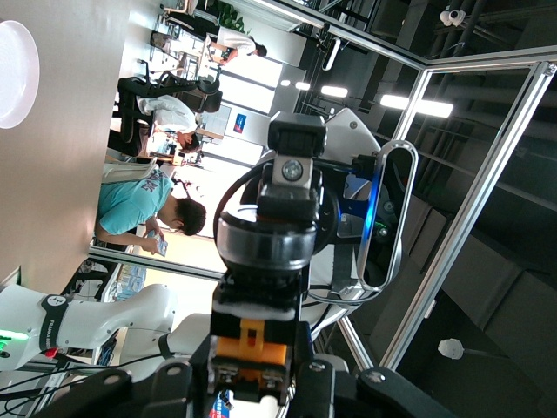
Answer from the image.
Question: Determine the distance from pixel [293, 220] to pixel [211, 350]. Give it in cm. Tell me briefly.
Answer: That's roughly 6 cm.

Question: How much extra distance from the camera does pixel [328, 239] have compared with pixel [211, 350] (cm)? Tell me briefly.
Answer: It's 12 cm deeper.

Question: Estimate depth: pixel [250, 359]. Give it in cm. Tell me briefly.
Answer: 12 cm.

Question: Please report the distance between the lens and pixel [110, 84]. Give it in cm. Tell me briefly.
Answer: Approximately 117 cm.

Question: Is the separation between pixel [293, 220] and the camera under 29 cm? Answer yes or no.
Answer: Yes

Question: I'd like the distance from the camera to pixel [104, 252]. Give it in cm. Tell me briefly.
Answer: Roughly 137 cm.

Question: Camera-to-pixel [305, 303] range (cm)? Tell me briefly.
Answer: It's roughly 57 cm from the lens.

